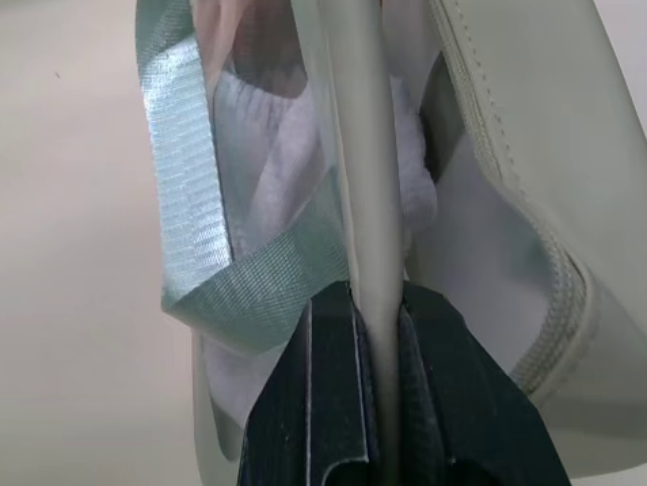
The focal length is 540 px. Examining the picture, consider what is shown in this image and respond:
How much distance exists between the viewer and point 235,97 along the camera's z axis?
7.07 inches

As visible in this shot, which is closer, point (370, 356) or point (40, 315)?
point (370, 356)

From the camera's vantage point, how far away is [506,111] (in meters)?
0.112

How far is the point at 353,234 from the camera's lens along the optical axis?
8.3cm

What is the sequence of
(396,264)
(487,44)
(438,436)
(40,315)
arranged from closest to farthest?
(438,436) → (396,264) → (487,44) → (40,315)

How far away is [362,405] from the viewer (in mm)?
63

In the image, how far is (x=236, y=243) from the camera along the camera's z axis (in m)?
0.159

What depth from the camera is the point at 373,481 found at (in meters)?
0.059

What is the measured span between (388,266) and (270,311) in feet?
0.169

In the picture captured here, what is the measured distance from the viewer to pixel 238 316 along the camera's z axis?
13.1 centimetres

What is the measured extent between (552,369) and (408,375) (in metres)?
0.027

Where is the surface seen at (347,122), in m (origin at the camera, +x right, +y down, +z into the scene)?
(0.004, -0.019, 0.085)

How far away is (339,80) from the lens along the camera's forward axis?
87 millimetres

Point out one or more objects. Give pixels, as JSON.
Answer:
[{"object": "pouch", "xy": [540, 213]}]

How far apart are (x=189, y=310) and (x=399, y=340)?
75 mm

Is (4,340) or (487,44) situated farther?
(4,340)

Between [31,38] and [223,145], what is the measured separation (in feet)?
0.572

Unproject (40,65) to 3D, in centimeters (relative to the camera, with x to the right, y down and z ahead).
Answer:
(-14.4, -9.0, 27.2)
